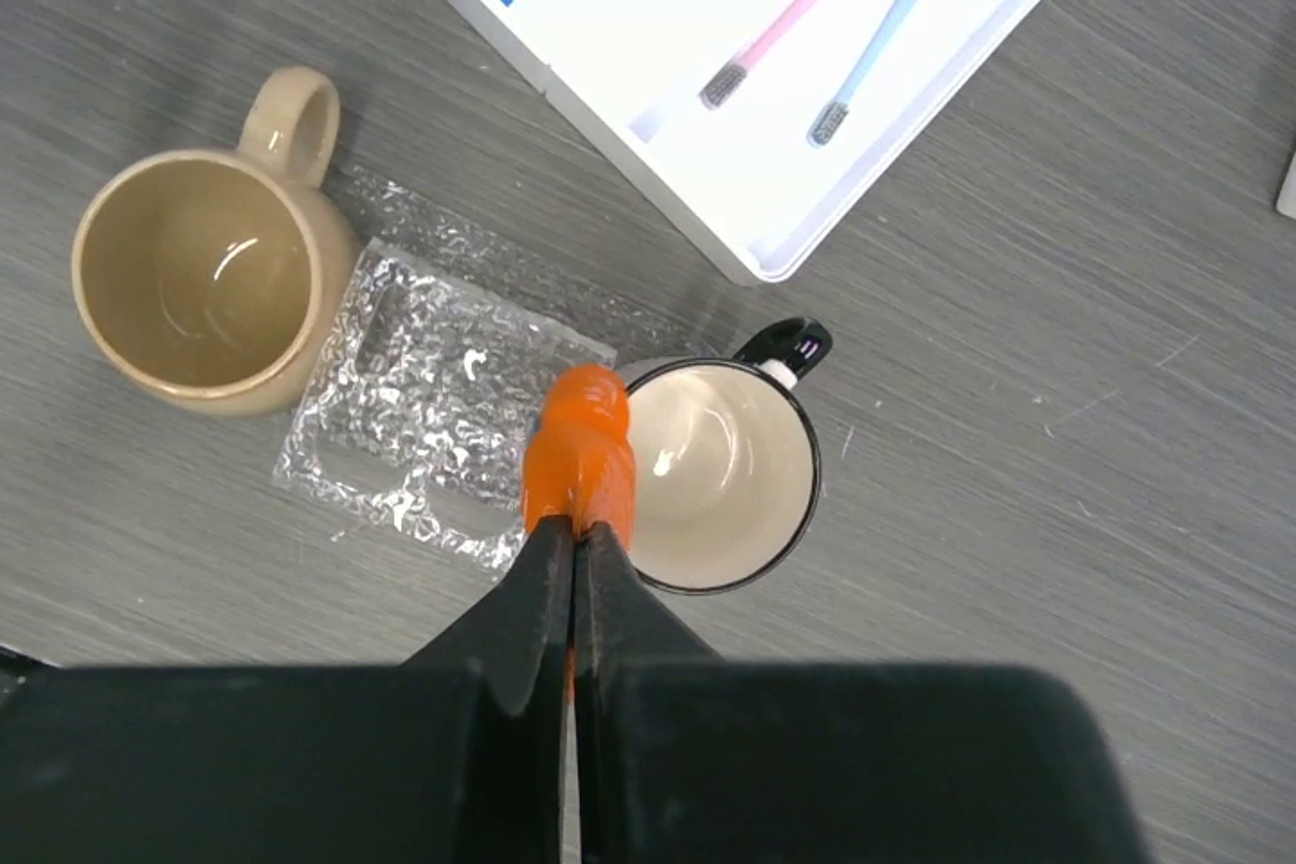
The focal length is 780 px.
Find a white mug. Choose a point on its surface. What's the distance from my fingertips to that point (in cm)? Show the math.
Where the fingertips would meet: pixel (570, 536), depth ≈ 14.9 cm
White mug: pixel (756, 432), depth ≈ 30.4 cm
Ahead = object depth − fingertip depth = 30.4 − 14.9 = 15.5 cm
Right of the fingertips ≈ 7.0 cm
Down from the fingertips ≈ -2.2 cm
Total distance = √(ahead² + right² + down²) = √(15.5² + 7.0² + (-2.2)²) = 17.1 cm
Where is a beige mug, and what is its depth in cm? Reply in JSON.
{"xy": [216, 243], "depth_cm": 32.5}
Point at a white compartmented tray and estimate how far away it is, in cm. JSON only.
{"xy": [620, 58], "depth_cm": 35.9}
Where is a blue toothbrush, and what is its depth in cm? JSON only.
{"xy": [836, 108], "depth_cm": 36.3}
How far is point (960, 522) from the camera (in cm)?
40.9
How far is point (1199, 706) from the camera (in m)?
0.44
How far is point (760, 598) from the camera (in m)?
0.40
